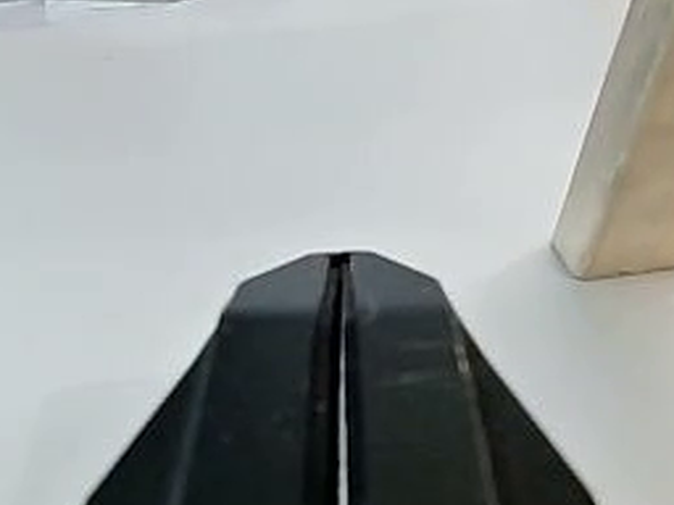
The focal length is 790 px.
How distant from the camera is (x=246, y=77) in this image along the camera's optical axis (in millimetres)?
336

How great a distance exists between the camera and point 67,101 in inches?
13.21

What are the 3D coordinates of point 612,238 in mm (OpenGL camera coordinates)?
(64, 3, -185)

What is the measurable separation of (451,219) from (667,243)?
0.202 feet

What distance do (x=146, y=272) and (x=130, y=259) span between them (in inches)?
0.40

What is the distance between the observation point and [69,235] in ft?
0.798

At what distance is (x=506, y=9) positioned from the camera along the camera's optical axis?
1.233 ft

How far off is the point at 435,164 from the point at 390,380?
0.194 meters

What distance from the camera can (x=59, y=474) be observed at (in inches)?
6.55

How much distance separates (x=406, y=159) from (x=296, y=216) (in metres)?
0.047

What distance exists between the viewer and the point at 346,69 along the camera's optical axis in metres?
0.333

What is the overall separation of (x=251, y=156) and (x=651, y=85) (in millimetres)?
152

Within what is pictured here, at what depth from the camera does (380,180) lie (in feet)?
0.830

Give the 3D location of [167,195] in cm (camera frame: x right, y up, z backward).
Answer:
(-5.5, 1.9, -25.8)

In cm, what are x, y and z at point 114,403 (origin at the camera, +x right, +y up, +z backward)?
(-5.1, -3.4, -18.2)

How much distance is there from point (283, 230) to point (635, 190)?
10.2cm

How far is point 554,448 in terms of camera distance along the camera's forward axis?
0.216 feet

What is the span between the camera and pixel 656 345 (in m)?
0.180
